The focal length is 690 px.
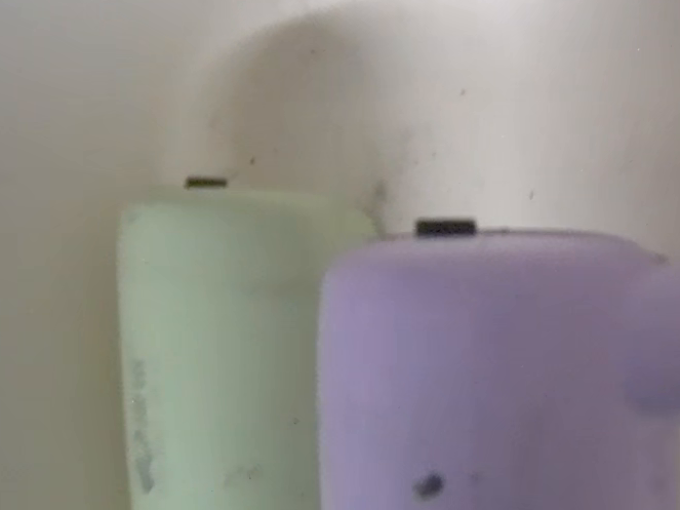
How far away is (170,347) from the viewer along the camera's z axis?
0.108 metres

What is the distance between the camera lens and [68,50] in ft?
0.399

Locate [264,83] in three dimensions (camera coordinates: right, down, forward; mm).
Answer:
(-12, -29, 141)

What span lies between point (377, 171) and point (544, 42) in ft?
0.118

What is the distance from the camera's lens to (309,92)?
0.135 m

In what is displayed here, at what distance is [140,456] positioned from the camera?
11.3cm

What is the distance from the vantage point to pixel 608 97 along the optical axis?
4.10 inches

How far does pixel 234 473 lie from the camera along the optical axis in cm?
10.7

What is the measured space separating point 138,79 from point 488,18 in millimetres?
60

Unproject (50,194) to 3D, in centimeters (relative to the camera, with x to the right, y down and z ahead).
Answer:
(-4.3, -0.8, 12.4)

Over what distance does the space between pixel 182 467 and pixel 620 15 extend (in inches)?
3.59

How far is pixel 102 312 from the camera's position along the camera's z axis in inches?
5.14

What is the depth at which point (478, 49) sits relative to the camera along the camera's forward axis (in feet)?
0.379

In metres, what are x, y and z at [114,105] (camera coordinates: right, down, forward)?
(-0.035, -0.022, 0.130)

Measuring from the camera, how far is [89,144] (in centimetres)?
12.8
